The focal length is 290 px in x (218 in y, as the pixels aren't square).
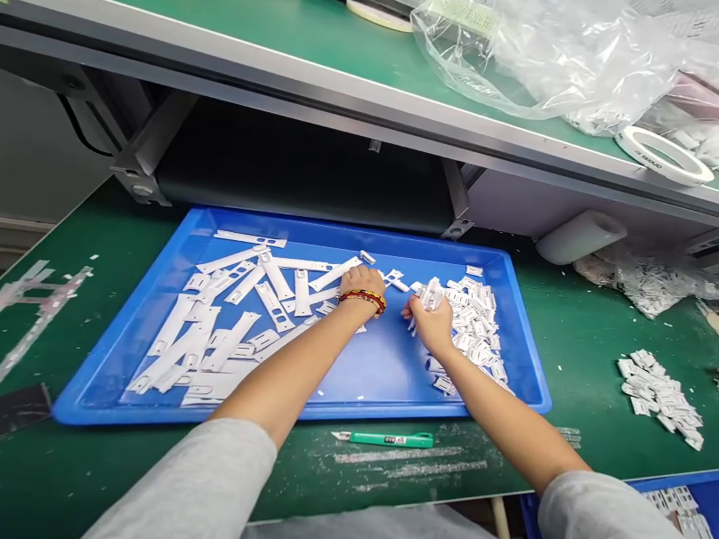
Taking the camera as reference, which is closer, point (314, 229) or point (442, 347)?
point (442, 347)

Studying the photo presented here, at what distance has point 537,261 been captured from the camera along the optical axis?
69.8cm

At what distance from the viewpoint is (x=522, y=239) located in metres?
0.726

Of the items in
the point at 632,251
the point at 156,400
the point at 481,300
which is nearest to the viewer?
the point at 156,400

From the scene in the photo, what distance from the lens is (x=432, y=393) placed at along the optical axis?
0.435 meters

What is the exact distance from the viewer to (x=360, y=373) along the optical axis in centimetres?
43.9

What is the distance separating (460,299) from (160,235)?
0.532 meters

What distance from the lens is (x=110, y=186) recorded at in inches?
21.57

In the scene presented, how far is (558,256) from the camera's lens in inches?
26.40

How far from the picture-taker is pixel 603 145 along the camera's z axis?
243 millimetres

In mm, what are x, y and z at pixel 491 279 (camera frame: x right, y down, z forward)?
(288, 27, 588)

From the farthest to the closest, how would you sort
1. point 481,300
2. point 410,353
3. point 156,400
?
point 481,300
point 410,353
point 156,400

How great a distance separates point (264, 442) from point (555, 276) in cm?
74.1

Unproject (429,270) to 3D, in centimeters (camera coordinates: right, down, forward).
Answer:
(14.5, 0.2, 57.2)

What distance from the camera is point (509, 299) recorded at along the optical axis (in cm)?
51.9

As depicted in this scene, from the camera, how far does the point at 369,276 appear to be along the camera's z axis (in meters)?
0.481

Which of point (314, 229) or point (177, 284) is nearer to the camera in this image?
point (177, 284)

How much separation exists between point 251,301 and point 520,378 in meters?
0.472

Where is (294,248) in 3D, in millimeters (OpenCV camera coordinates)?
(-111, -50, 545)

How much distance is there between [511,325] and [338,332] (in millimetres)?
348

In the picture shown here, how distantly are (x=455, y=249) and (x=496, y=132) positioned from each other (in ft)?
1.282

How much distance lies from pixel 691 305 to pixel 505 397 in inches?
34.90
